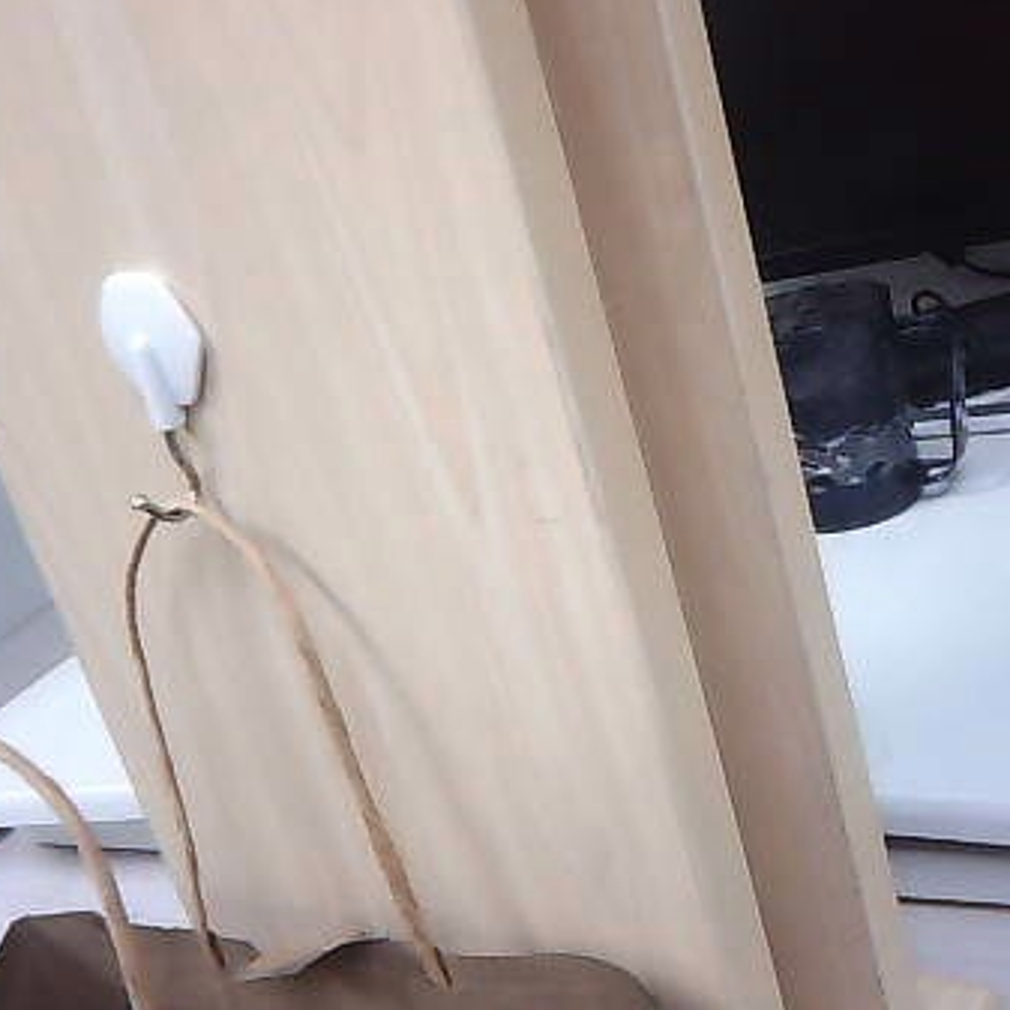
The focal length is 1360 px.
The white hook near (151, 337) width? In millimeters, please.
31 mm
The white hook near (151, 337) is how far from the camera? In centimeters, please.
28.9 cm
